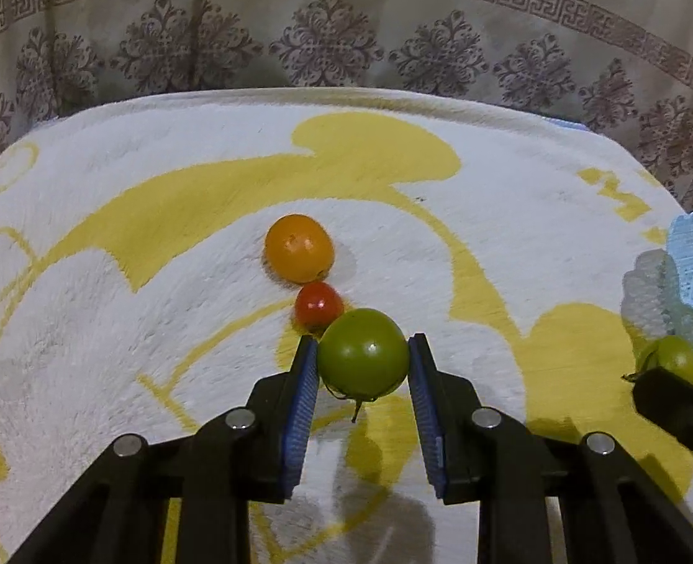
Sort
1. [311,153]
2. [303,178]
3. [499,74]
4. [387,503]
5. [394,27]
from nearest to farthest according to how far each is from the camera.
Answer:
[387,503] → [303,178] → [311,153] → [394,27] → [499,74]

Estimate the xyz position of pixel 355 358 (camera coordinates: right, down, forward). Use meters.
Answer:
(0.003, 0.023, 0.112)

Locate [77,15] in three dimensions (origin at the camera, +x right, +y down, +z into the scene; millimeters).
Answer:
(-325, -299, 282)

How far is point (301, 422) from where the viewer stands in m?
0.09

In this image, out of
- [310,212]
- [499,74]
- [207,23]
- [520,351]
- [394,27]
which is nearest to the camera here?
[520,351]

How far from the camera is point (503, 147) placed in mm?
354

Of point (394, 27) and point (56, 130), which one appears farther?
point (394, 27)

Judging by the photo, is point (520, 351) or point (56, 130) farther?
point (56, 130)

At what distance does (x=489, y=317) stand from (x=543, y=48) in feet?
1.44

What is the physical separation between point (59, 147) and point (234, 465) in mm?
360

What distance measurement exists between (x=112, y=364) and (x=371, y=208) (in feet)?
0.64

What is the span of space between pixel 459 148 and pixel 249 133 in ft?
0.66

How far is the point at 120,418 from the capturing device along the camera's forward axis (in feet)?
0.49

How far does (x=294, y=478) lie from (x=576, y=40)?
60.1cm

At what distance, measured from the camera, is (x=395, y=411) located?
176 millimetres

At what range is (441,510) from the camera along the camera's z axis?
0.14 metres

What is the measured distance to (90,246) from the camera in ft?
0.67

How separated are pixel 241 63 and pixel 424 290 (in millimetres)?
349

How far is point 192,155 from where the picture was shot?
0.28 m

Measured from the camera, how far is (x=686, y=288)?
0.551ft

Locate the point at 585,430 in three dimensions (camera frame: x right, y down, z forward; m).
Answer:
(0.129, 0.085, 0.170)

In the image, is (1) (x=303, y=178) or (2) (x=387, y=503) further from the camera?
(1) (x=303, y=178)

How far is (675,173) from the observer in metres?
0.49
